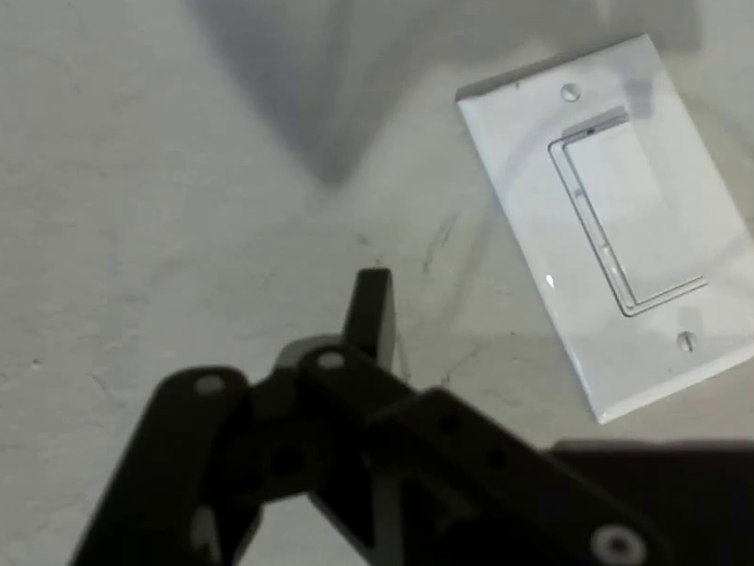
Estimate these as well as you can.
What camera-frame translation would place the switch at pixel (x=617, y=225) exactly where the plate at pixel (x=533, y=184) is (left/right, up/down, forward/back)? Give it in mm.
Answer:
left by 28, up by 14, forward by 2
Does the switch have a width below 100 millimeters? Reply YES or NO.
Answer:
YES
